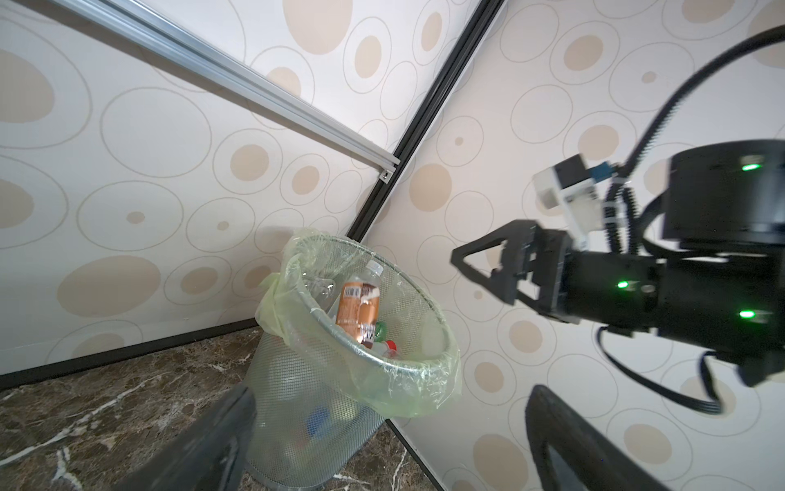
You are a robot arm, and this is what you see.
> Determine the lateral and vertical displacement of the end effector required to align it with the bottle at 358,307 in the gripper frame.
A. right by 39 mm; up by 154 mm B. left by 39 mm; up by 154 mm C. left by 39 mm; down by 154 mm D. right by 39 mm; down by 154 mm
C
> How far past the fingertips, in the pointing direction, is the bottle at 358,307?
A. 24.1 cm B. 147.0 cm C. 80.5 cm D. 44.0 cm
A
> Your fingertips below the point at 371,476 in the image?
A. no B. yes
A
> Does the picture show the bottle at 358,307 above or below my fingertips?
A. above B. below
A
